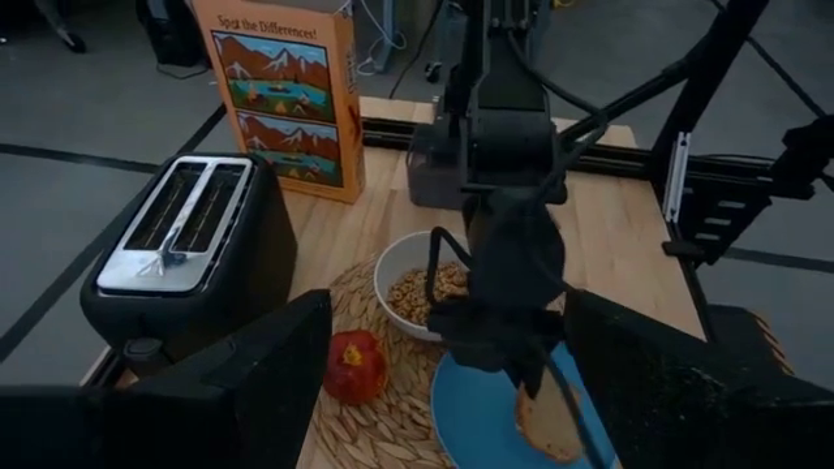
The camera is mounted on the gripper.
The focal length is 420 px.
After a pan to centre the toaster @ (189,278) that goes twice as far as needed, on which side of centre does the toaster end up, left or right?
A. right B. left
A. right
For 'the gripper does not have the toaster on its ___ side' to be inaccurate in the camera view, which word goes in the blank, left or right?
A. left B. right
A. left
